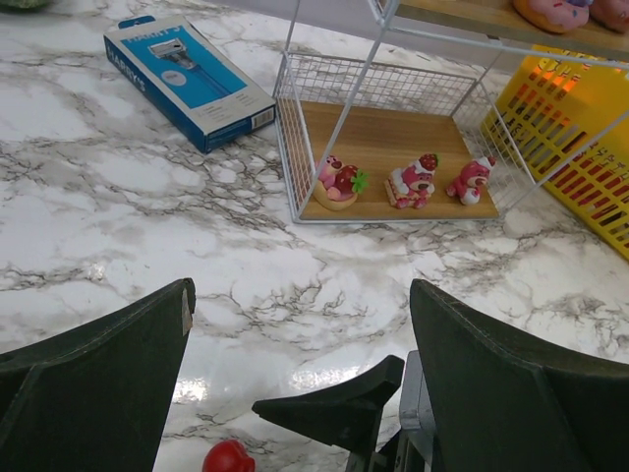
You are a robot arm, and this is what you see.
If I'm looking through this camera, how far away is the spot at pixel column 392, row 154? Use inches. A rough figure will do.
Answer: 21 in
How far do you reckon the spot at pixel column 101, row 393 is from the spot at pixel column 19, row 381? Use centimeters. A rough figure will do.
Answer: 3 cm
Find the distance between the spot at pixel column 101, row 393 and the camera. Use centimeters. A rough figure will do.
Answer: 9 cm
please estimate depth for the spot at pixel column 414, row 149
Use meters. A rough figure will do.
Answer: 0.55 m
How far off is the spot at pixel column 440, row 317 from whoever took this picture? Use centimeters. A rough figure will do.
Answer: 11 cm
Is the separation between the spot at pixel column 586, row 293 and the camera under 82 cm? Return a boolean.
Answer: True
